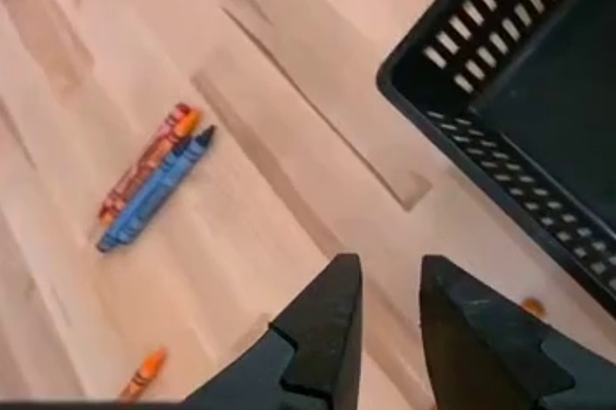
**If someone looks at this photo as it is, which side, right or left, should they search for the orange crayon near 146,374?
a) right
b) left**
b)

**Which direction in the camera image, right or left, would you advise sending the gripper so it ends up farther from the orange crayon near 146,374?
a) right
b) left**
a)

